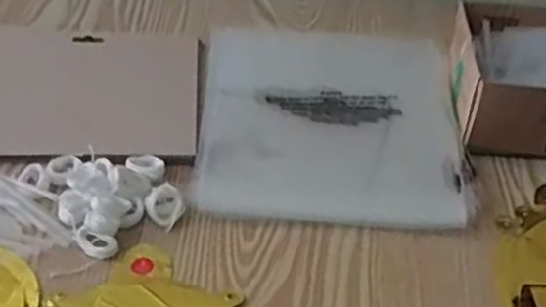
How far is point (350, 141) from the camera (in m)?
0.618
